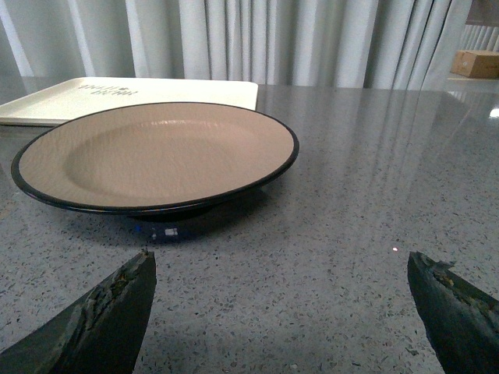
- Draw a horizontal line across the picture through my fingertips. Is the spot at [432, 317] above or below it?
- below
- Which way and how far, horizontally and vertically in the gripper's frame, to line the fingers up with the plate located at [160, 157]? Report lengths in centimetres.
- 9.5 centimetres to the left, then 5.2 centimetres down
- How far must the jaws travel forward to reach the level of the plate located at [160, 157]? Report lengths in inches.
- 7.8 inches
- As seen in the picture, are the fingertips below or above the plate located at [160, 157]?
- below
